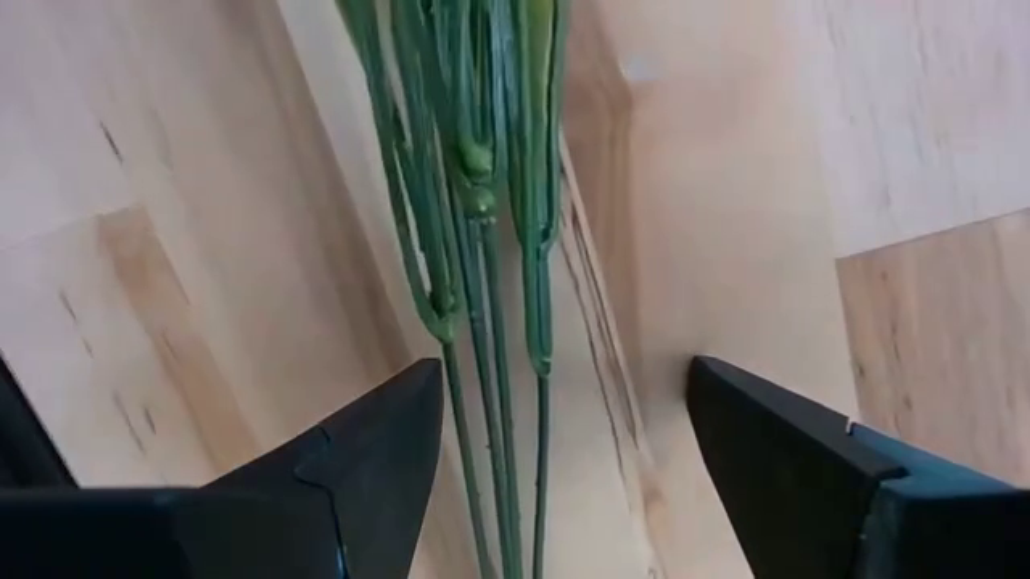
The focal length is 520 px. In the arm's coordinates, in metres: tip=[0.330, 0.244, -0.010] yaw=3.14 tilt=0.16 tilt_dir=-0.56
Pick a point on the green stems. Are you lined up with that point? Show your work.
Green stems: at (494, 266)
Where the gripper would land: (575, 379)
Error right in the picture: about -0.015 m
Error up in the picture: about 0.025 m
Picture right, in the arm's axes = (cos(yaw), sin(yaw)) = (cos(3.14), sin(3.14)) = (-1.000, 0.002)
Picture up, in the arm's axes = (-sin(yaw), cos(yaw)) = (-0.002, -1.000)
Move = error right * picture right + error up * picture up = -0.015 * (-1.000, 0.002) + 0.025 * (-0.002, -1.000) = (0.015, -0.025) m
Goal = tip + move = (0.330, 0.244) + (0.015, -0.025) = (0.345, 0.219) m
Length of the move = sqrt(0.015^2 + (-0.025)^2) = 0.029 m
Lined up (within 0.02 m)? 0.029 >= 0.02, so no
